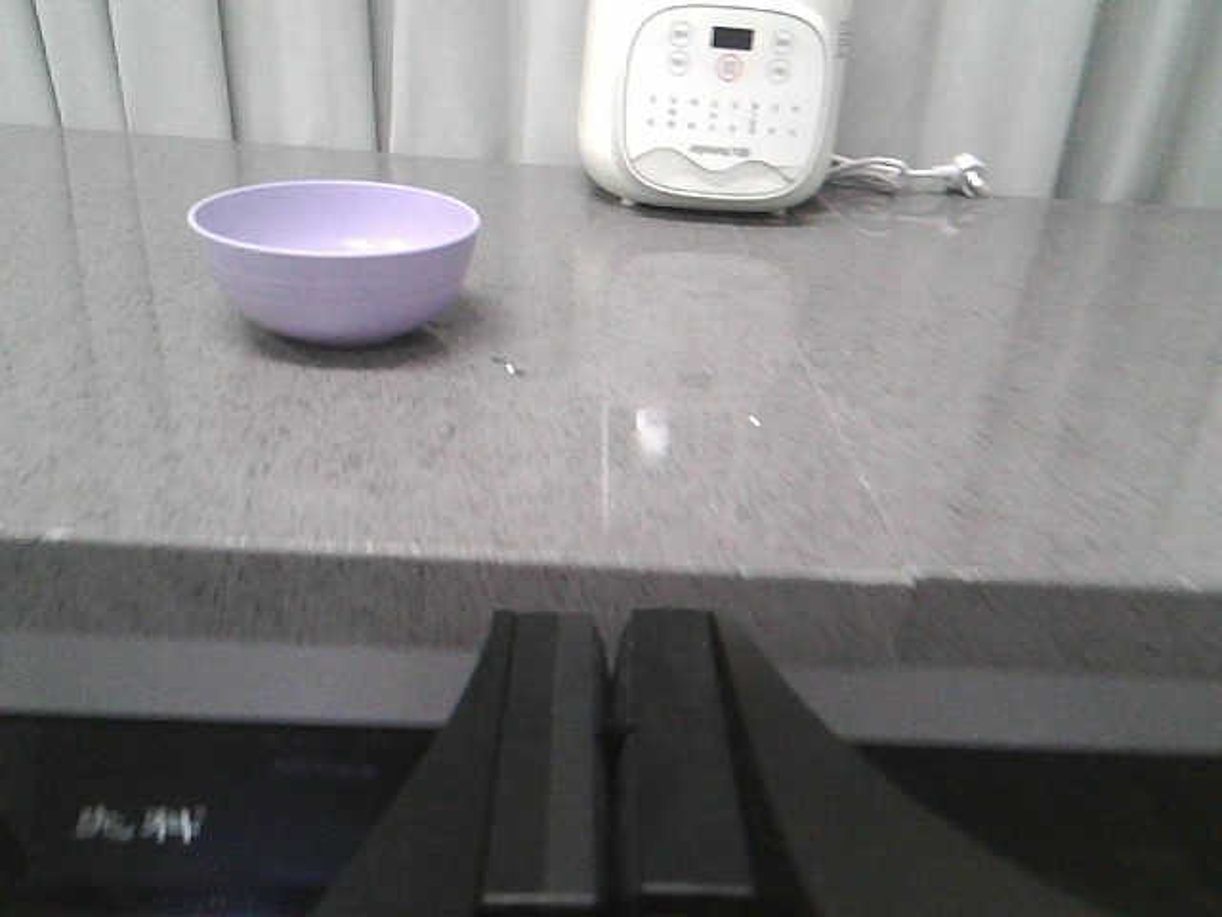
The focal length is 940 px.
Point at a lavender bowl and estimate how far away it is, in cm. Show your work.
Position in the image: (329, 262)
Edge pixels: (207, 262), (468, 262)
Apparent size = 468 − 207 = 261 px
Physical size ≈ 11.6 cm
Depth = focal length × physical size ÷ apparent size = 940 × 11.6 ÷ 261 = 41.8 cm
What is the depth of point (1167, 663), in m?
0.345
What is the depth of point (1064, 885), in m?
0.412
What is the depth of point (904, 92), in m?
0.889
